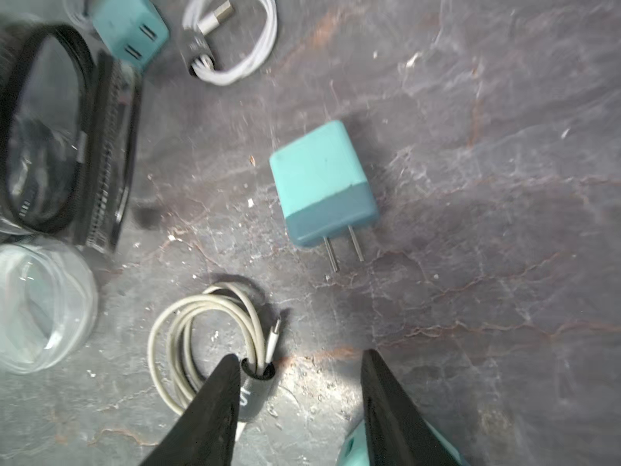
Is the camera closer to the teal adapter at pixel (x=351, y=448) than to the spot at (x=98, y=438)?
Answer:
yes
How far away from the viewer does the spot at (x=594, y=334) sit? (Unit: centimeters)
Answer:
11.0
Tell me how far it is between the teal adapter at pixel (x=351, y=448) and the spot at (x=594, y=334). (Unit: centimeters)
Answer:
10.8
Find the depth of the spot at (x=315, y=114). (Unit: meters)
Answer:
0.150
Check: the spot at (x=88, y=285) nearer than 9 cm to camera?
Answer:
no
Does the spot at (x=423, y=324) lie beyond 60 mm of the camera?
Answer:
yes
